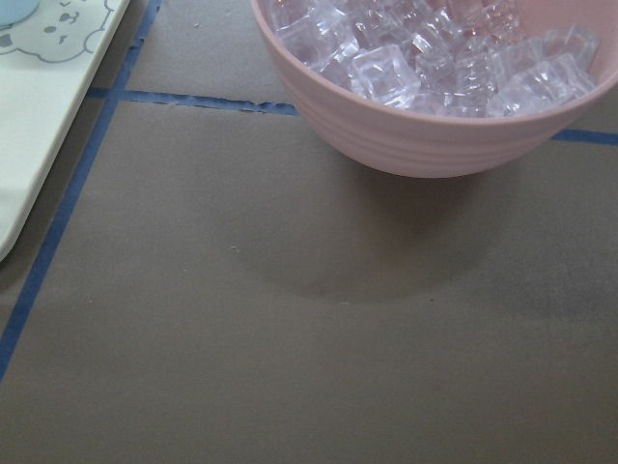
[INFO] the spot at (341, 177) depth (from camera): 29.3 centimetres
[INFO] the spot at (63, 159) depth (from camera): 29.8 centimetres
[INFO] the spot at (63, 395) depth (from camera): 22.9 centimetres
[INFO] the spot at (398, 368) depth (from camera): 23.6 centimetres
